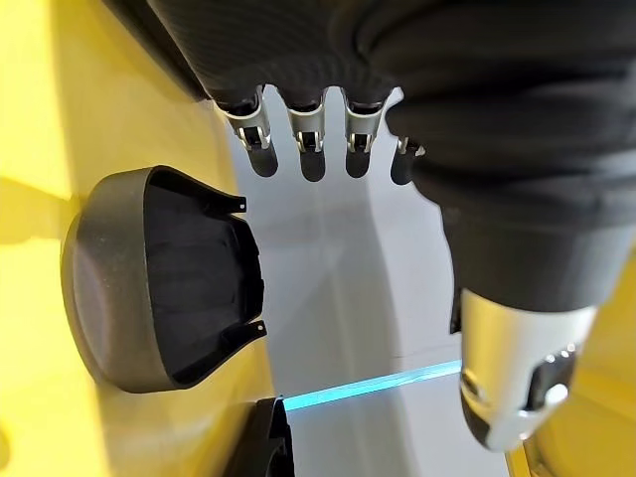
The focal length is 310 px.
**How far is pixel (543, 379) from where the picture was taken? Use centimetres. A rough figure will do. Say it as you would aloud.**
seven centimetres

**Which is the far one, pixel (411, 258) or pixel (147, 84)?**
pixel (411, 258)

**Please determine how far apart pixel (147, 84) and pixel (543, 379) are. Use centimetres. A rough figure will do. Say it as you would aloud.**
thirty-seven centimetres

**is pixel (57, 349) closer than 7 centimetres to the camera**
no

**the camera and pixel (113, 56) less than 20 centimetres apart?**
no

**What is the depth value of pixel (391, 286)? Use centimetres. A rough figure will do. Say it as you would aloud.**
seventy-three centimetres

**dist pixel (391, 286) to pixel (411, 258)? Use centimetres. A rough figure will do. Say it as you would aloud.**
eight centimetres

